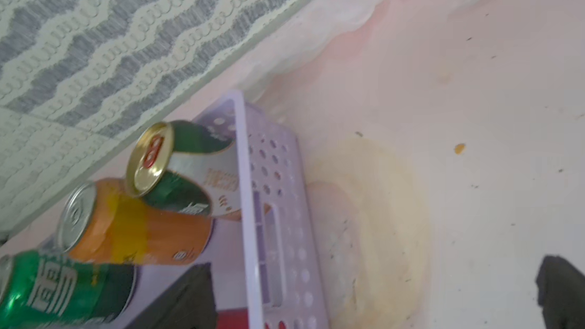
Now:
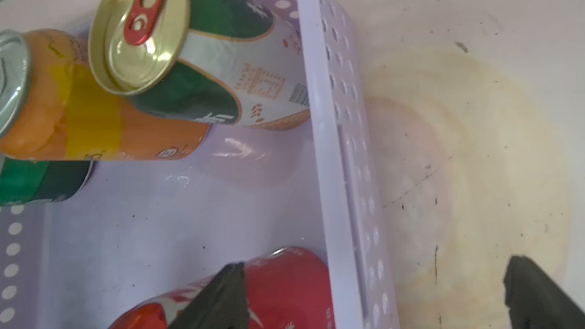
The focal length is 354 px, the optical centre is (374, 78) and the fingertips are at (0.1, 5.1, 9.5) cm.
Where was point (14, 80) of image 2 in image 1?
[86, 208]
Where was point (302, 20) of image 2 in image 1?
[237, 135]
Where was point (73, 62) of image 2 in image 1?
[119, 192]
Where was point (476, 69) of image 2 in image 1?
[368, 146]
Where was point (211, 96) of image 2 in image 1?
[188, 190]
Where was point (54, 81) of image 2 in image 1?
[107, 204]
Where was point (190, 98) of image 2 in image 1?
[174, 193]
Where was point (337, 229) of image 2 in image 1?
[250, 255]
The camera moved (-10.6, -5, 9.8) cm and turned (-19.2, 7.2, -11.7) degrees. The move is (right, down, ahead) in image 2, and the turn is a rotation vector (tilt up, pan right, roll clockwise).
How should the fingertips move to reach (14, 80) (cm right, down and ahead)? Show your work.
In image 1: (86, 208)
Lens distortion: small, but non-square pixels can throw off triangulation
Estimated depth ≈ 17.0 cm
Right of the camera = (x - centre x) · depth / focal length = (14 - 374) · 17.0 / 354 = -17.3 cm
Down from the camera = (y - centre y) · depth / focal length = (80 - 78) · 17.0 / 354 = 0.1 cm
From the fingertips = (right, down, depth) - fingertips = (-17.3, 0.1, 17.0) - (0.1, 5.1, 9.5) = (-17.4, -5.0, 7.5) cm
Would the fingertips close on that exact spot? no
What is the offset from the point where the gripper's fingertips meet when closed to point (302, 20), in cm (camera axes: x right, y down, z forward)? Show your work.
In image 1: (237, 135)
Lens distortion: small
With the camera's turn undone = (237, 135) rotated by (19.2, -7.2, 11.7) degrees = (183, -21)
Parallax in x = 183 - 302 = -119 px
Pixels from centre = 183 - 374 = -191 px
Depth = (focal length · move right - pixels from centre · move ahead) / parallax = (354 · (-10.6) - (-191) · 9.8) / (-119) = (-3752.4 - (-1871.8)) / (-119) = -1880.6 / (-119) = 15.8 cm
Right of the camera ≈ -3.2 cm
Down from the camera ≈ -2.4 cm
From the fingertips = (right, down, depth) - fingertips = (-3.2, -2.4, 15.8) - (0.1, 5.1, 9.5) = (-3.3, -7.5, 6.3) cm
Would the fingertips close on that exact spot? no
